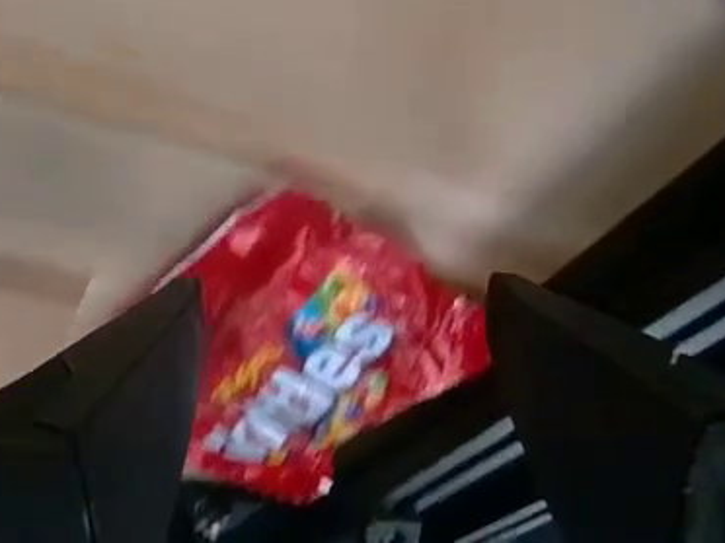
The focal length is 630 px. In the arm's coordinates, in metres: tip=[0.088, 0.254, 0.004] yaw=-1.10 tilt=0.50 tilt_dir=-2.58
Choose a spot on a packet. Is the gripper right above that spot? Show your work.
Packet: at (322, 353)
Spot straight below the gripper: (353, 282)
Gap right in the image ≈ -0.005 m
Gap up in the image ≈ -0.016 m
Image right, in the arm's axes = (cos(yaw), sin(yaw)) = (cos(-1.10), sin(-1.10)) = (0.454, -0.891)
Image up, in the arm's axes = (-sin(yaw), cos(yaw)) = (0.891, 0.454)
Move = gap right · image right + gap up · image up = -0.005 · (0.454, -0.891) + (-0.016) · (0.891, 0.454) = (-0.017, -0.003) m
Target = tip + move = (0.088, 0.254) + (-0.017, -0.003) = (0.071, 0.251) m
Length of the move = √((-0.017)² + (-0.003)²) = 0.017 m
Lined up (within 0.02 m)? 0.017 < 0.02, so yes
